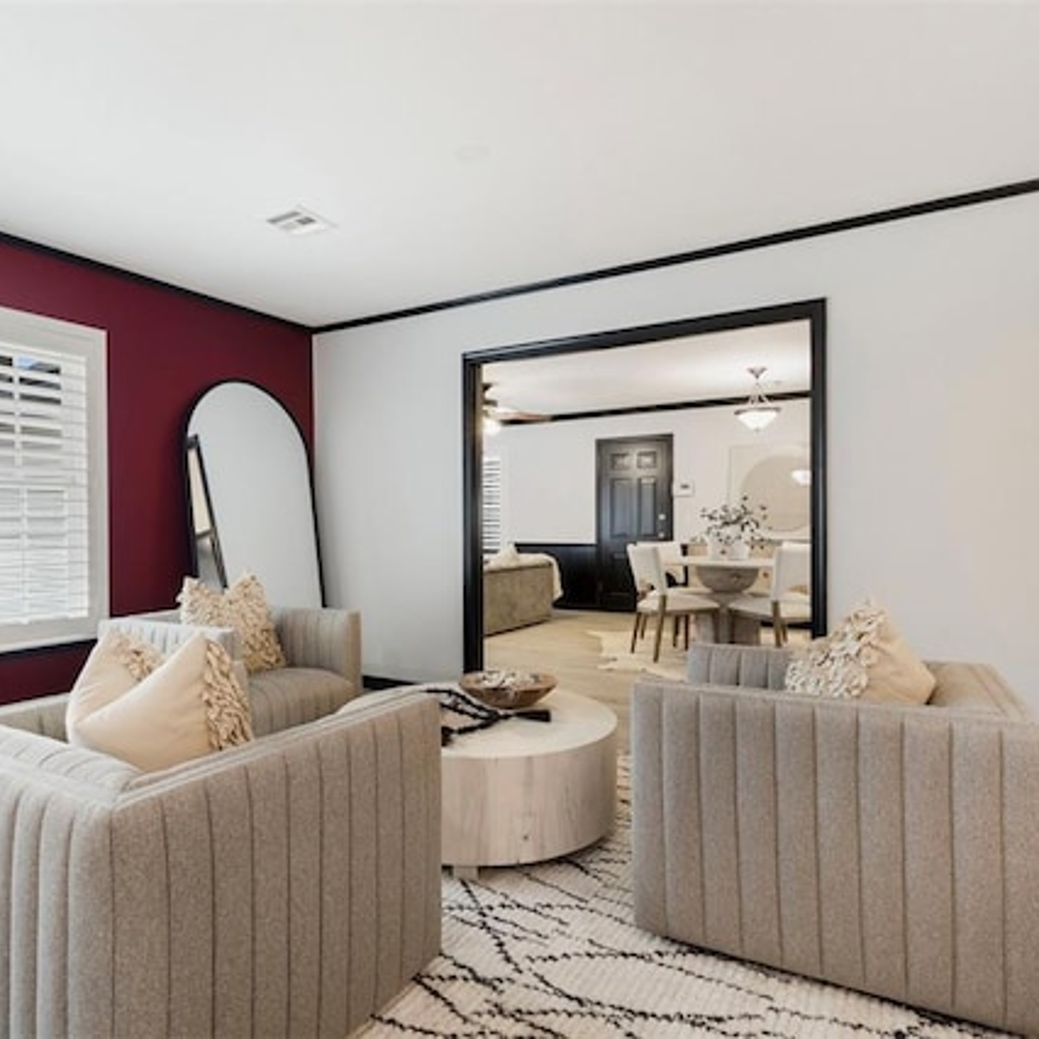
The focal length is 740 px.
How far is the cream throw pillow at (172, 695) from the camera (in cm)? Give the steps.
Endpoints: (85, 748), (238, 661)
Real span ≈ 34.4 cm
Span in the image = √((238 − 85)² + (748 − 661)²) = 176 px
Depth = focal length × real span ÷ span in the image = 740 × 34.4 ÷ 176 = 144.6 cm
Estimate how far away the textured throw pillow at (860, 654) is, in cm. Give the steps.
Endpoints: (787, 666), (936, 681)
Real span ≈ 38.2 cm
Span in the image = √((936 − 787)² + (681 − 666)²) = 150 px
Depth = focal length × real span ÷ span in the image = 740 × 38.2 ÷ 150 = 188.5 cm
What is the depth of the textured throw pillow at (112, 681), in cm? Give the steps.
Endpoints: (65, 724), (159, 651)
Real span ≈ 26.5 cm
Span in the image = √((159 − 65)² + (724 − 651)²) = 119 px
Depth = focal length × real span ÷ span in the image = 740 × 26.5 ÷ 119 = 164.8 cm
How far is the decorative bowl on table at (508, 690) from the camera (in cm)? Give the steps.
Endpoints: (458, 683), (557, 683)
Real span ≈ 36.4 cm
Span in the image = 557 − 458 = 99 px
Depth = focal length × real span ÷ span in the image = 740 × 36.4 ÷ 99 = 272.1 cm
